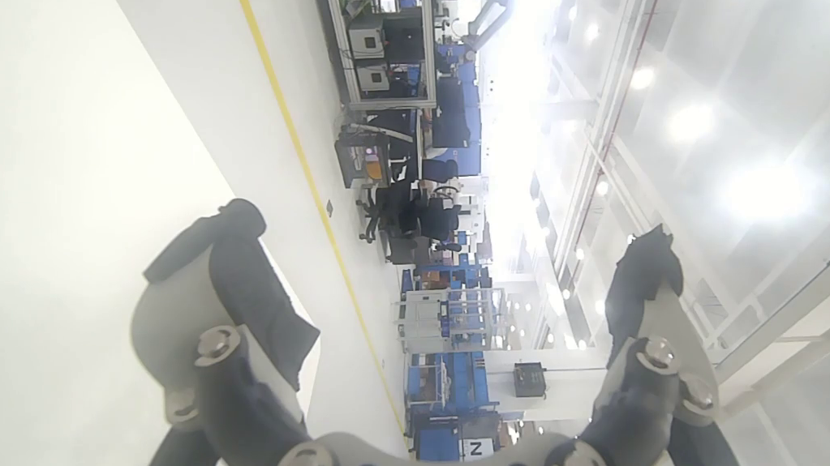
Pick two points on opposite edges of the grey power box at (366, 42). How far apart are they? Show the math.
True span ≈ 37.2 cm
Edge pixels: (365, 16), (367, 58)
Span in the image = √((367 − 365)² + (58 − 16)²) = 42 px
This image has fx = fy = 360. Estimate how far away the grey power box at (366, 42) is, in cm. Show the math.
Distance = focal length × true span / span in the image = 360 × 37.2 / 42 = 318.9 cm
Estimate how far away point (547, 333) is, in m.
7.298
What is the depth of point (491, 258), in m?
7.037
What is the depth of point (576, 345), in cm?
712.0
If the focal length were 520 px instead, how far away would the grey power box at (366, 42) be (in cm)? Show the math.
Distance = focal length × true span / span in the image = 520 × 37.2 / 42 = 460.6 cm
